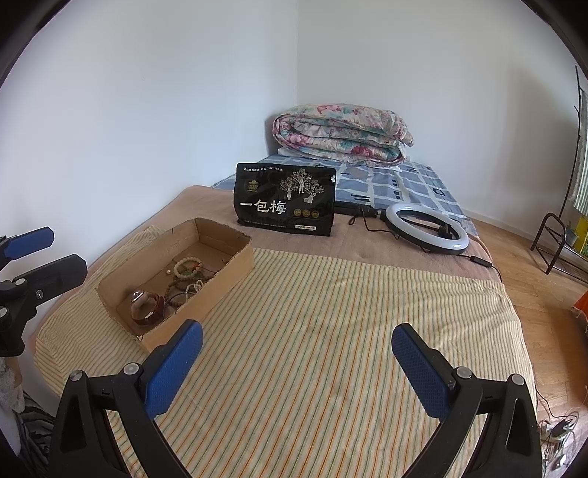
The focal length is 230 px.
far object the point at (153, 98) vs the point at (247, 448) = The point at (153, 98).
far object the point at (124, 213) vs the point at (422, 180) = The point at (422, 180).
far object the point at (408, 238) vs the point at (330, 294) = The point at (408, 238).
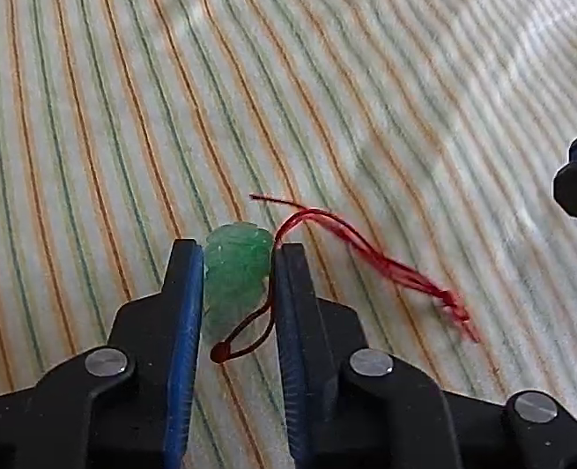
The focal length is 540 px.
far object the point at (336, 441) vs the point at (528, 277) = The point at (528, 277).
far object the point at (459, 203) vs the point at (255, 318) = The point at (459, 203).
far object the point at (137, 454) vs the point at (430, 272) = The point at (430, 272).
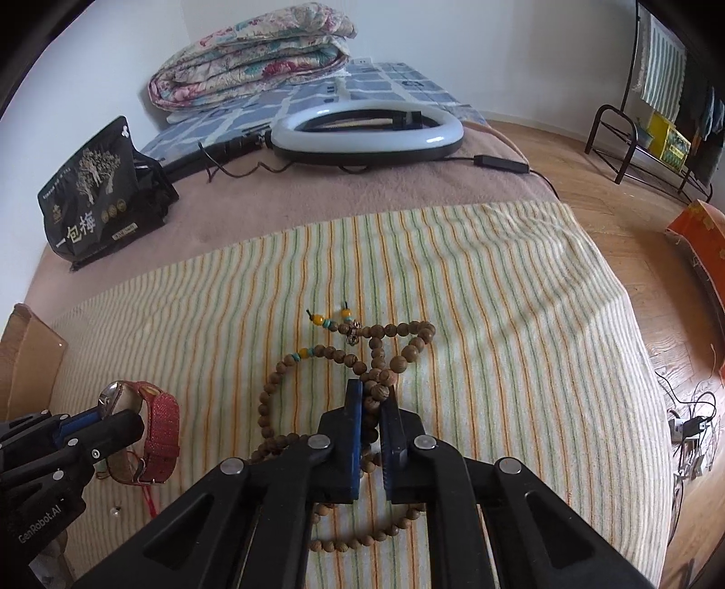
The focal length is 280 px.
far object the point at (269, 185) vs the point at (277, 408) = The point at (269, 185).
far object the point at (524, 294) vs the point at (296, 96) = The point at (296, 96).
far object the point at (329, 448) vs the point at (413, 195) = The point at (413, 195).
